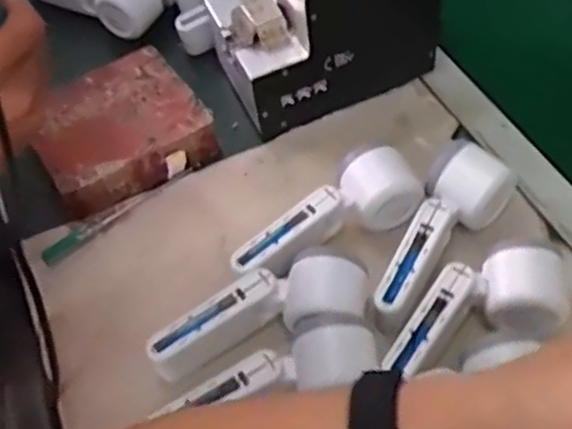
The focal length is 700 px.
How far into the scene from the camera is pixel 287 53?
597 millimetres

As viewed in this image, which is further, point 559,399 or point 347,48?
point 347,48

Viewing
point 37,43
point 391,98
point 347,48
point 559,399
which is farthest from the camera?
point 391,98

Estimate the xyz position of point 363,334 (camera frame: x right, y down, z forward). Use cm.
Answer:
(5.3, 8.2, 47.9)

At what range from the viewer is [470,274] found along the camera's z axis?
50.7 cm

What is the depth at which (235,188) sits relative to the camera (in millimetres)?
620

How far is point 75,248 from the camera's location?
1.885ft

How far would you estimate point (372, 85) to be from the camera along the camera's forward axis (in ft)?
2.110

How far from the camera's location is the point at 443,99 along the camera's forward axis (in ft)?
2.112

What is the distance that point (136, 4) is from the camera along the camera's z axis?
694 mm

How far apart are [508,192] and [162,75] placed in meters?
0.322

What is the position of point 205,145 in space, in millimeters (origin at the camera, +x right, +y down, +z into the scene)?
(-71, -61, 620)

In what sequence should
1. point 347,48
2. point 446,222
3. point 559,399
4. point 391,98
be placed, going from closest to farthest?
point 559,399
point 446,222
point 347,48
point 391,98

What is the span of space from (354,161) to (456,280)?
125 mm

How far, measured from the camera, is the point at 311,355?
47.5 cm

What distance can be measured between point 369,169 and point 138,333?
222 millimetres

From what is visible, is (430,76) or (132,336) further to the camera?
(430,76)

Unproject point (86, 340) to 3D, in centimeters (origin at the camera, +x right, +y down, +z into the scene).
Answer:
(-15.2, 9.6, 54.2)

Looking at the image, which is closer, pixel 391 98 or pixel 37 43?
pixel 37 43

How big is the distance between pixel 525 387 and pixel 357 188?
26.3cm

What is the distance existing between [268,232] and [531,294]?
19.7cm

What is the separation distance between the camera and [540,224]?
1.843ft

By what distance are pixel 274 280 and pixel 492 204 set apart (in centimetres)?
18.7
